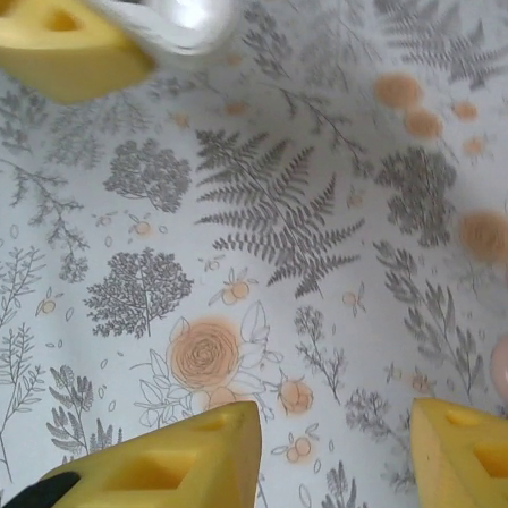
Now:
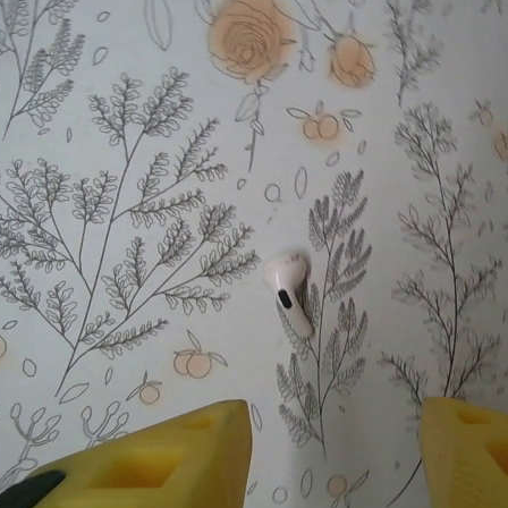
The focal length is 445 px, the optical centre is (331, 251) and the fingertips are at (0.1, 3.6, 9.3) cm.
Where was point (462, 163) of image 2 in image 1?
[401, 413]
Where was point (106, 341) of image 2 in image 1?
out of view
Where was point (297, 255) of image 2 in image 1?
out of view
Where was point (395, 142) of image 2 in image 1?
[350, 428]
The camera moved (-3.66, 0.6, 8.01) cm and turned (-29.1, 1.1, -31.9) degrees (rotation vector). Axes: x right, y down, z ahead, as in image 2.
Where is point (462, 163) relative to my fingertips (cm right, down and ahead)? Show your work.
Match in image 1: (401, 413)
Lens distortion: small
With the camera's turn undone = (401, 413) rotated by (29.1, -1.1, 31.9) degrees = (358, 200)
Shift in x = 358 - 462 = -104 px
Pixels from centre = 358 - 331 = 27 px
Depth = (focal length · move right - pixels from centre · move ahead) / shift = (445 · (-3.66) - 27 · 8.01) / (-104) = (-1628.7 - 216.27) / (-104) = -1844.97 / (-104) = 17.7 cm
Right of the camera = (x - centre x) · depth / focal length = (462 - 331) · 17.7 / 445 = 5.2 cm
Down from the camera = (y - centre y) · depth / focal length = (163 - 251) · 17.7 / 445 = -3.5 cm
Offset = (right, down, depth) - fingertips = (5.2, -3.5, 17.7) - (0.1, 3.6, 9.3) = (5.1, -7.1, 8.4) cm
Between the fingers? no
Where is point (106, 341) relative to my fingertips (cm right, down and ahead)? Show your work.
Match in image 1: out of view, so can't triangulate
Depth by eye ≈ 15.7 cm
Right of the camera = (x - centre x) · depth / focal length = (106 - 331) · 15.7 / 445 = -7.9 cm
Down from the camera = (y - centre y) · depth / focal length = (341 - 251) · 15.7 / 445 = 3.2 cm
Offset = (right, down, depth) - fingertips = (-7.9, 3.2, 15.7) - (0.1, 3.6, 9.3) = (-8.0, -0.4, 6.4) cm
Between the fingers? no
